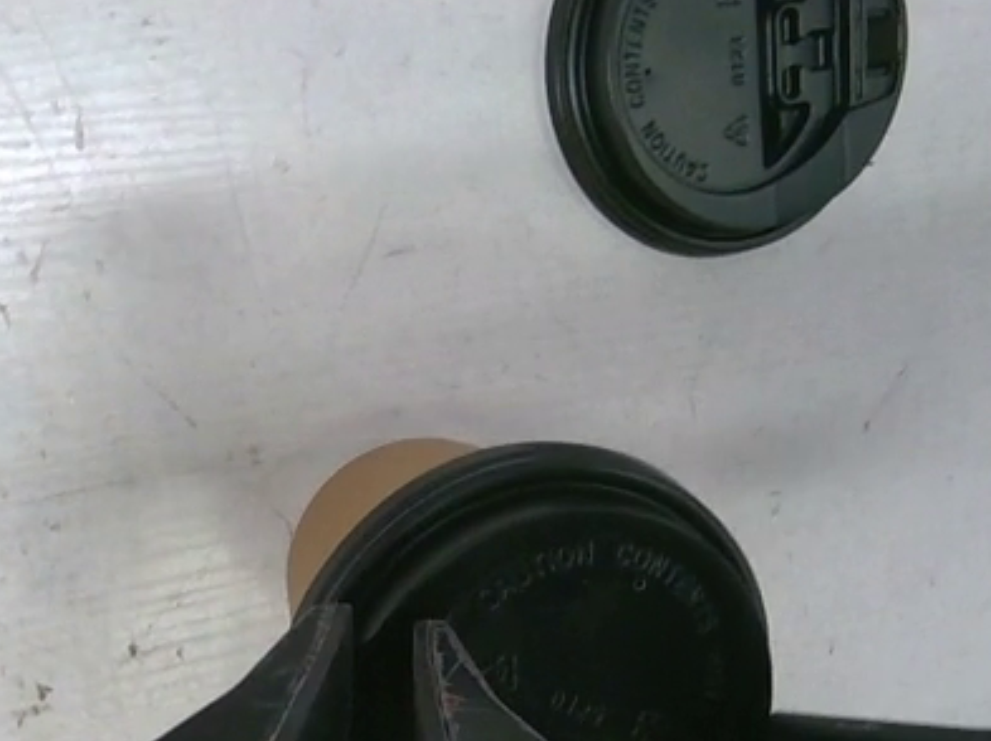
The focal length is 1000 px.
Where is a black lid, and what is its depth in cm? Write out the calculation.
Pixel: (724, 36)
Edge pixels: (548, 79), (901, 79)
Size in the image = 901 − 548 = 353 px
Actual size ≈ 8.6 cm
Depth = focal length × actual size ÷ size in the image = 1000 × 8.6 ÷ 353 = 24.4 cm
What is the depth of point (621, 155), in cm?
23.0
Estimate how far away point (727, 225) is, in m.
0.239
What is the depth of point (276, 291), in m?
0.231
